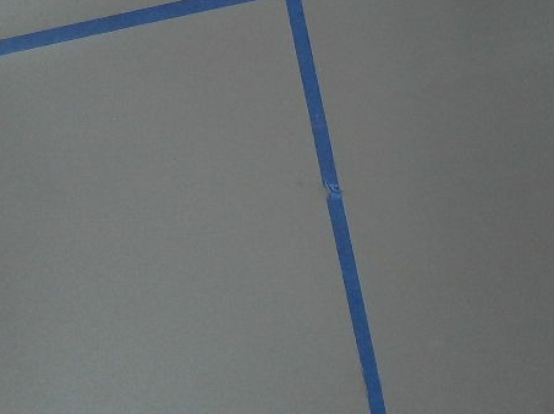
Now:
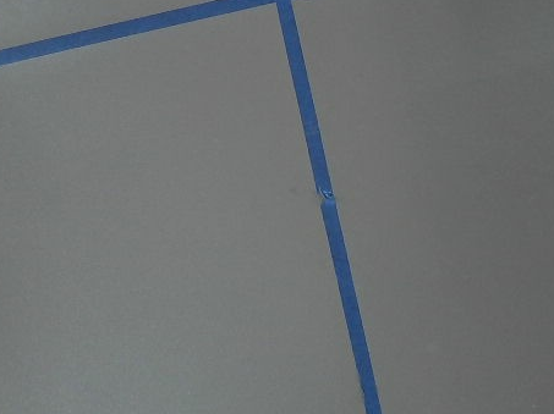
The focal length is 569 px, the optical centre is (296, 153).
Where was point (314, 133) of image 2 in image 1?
[321, 126]
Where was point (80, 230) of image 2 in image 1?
[85, 220]
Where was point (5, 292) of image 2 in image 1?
[9, 281]
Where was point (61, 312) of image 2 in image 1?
[65, 302]
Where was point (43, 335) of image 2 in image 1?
[47, 325]
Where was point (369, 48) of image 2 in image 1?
[378, 41]
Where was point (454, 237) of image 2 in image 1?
[460, 232]
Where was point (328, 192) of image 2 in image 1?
[334, 185]
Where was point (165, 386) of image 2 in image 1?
[169, 377]
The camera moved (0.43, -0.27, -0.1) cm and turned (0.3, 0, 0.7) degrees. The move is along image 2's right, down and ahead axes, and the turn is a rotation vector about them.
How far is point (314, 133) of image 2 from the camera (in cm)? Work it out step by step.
Match in image 1: (321, 126)
Lens distortion: small
With the camera's turn undone = (321, 126) rotated by (-0.3, 0, -0.7) degrees = (321, 129)
Parallax in x = 321 − 314 = 7 px, too small to triangulate
Depth ≈ 37.4 cm
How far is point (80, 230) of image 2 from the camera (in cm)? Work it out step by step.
Match in image 1: (85, 220)
Lens distortion: small
With the camera's turn undone = (85, 220) rotated by (-0.3, 0, -0.7) degrees = (86, 226)
Parallax in x = 86 − 80 = 6 px, too small to triangulate
Depth ≈ 38.0 cm
